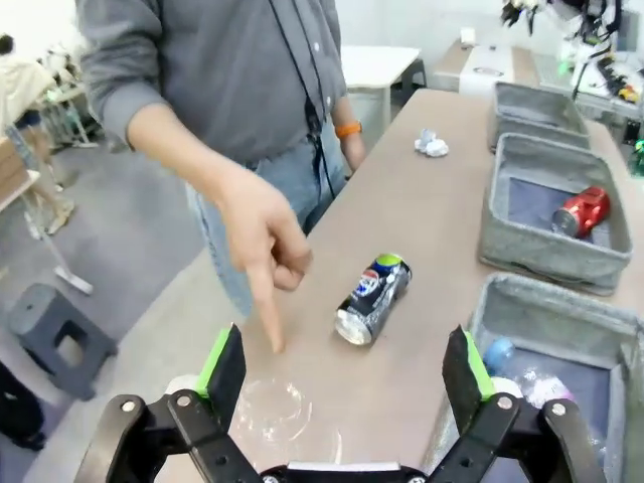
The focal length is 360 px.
- range to point x=37, y=349: 115.4 cm
- the cup at x=273, y=413 depth value: 37.5 cm
- farther of point x=116, y=156 and point x=432, y=302: point x=116, y=156
- which farther point x=160, y=72 vs point x=33, y=332: point x=33, y=332
- point x=23, y=267 z distance from camera: 217.0 cm
- point x=147, y=222 camera range: 225.6 cm
- distance the cup at x=273, y=413 to point x=432, y=302: 24.7 cm
